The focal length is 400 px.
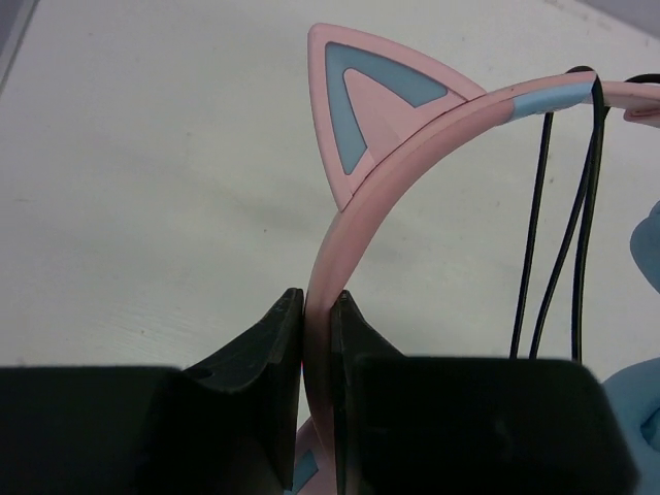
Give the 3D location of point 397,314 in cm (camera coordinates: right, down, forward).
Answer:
(6.9, 6.5, 43.2)

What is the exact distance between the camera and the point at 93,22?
0.40 metres

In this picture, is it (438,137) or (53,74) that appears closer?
(438,137)

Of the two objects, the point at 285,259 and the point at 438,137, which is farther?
the point at 285,259

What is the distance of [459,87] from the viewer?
0.12 m

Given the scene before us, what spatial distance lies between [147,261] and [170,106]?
15.9cm

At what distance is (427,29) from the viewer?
17.24 inches

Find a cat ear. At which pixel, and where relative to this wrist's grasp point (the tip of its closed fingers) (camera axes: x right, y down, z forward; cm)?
(361, 112), offset (1.5, -5.9, -2.8)

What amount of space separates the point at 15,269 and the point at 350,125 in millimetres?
420

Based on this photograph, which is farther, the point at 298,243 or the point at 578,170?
the point at 578,170

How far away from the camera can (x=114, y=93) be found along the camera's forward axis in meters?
0.40

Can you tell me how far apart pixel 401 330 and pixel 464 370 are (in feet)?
1.34

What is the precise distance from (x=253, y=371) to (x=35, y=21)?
49.5 centimetres

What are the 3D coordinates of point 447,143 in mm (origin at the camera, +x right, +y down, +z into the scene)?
(34, -32, 119)

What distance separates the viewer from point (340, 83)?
0.396ft

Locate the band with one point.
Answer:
(556, 226)

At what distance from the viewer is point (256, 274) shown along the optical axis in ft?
1.37

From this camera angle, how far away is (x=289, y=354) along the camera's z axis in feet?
0.32

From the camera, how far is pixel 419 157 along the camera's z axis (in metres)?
0.12
